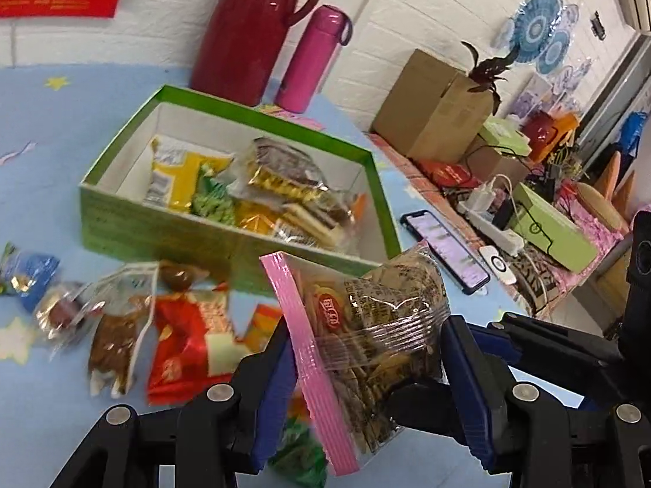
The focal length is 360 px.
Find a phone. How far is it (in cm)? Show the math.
Pixel: (424, 224)
Endpoints: (413, 212), (480, 286)
Apparent span = √((480 - 413)² + (286 - 212)²) = 100 px
Real span ≈ 14.3 cm
Distance from the camera = focal length · real span / apparent span = 360 · 14.3 / 100 = 51.5 cm
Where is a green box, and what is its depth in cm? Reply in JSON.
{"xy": [125, 227], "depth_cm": 22.7}
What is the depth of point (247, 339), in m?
0.25
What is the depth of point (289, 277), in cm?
10.9
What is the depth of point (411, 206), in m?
0.55
